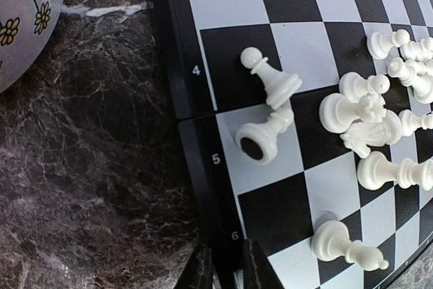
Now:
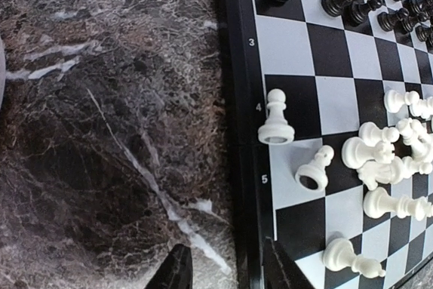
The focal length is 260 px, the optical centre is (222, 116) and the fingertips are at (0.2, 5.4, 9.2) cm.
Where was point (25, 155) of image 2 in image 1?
[66, 95]
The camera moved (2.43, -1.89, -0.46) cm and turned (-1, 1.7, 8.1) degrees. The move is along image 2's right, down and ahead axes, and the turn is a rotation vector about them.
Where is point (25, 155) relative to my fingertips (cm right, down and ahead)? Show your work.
In image 1: (66, 95)
Lens distortion: too large to triangulate
Depth ≈ 9.5 cm
Right of the camera ≈ -9.1 cm
Down from the camera ≈ 1.8 cm
Offset = (right, down, depth) - fingertips = (-9.1, 1.8, 9.5) - (0.2, 5.4, 9.2) = (-9.3, -3.6, 0.3) cm
Would the fingertips close on that exact spot? no
